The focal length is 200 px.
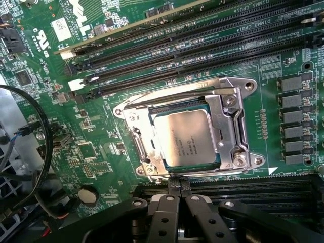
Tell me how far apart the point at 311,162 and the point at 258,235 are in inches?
3.41

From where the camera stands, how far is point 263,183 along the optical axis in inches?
5.92

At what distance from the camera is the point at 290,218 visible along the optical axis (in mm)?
157

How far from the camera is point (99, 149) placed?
17.7 cm

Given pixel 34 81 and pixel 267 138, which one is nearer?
pixel 267 138

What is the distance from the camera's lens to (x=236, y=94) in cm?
12.6

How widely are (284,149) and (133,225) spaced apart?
0.359 feet

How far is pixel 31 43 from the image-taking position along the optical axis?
0.492 ft

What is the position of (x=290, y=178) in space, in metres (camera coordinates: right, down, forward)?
(0.095, 0.040, 0.145)

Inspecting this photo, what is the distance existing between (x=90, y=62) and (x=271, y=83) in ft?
0.396

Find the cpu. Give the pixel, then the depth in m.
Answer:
[185,138], 0.143 m

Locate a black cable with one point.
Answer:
[48,145]

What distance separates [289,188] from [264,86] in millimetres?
81

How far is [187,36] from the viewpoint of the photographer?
0.121 m

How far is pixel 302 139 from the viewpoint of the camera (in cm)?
13.0

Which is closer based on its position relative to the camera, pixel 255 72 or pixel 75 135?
pixel 255 72

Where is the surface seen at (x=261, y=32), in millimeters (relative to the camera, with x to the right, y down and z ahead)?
(55, -51, 109)

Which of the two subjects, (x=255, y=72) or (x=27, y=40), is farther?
(x=27, y=40)

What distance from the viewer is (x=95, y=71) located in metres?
0.143
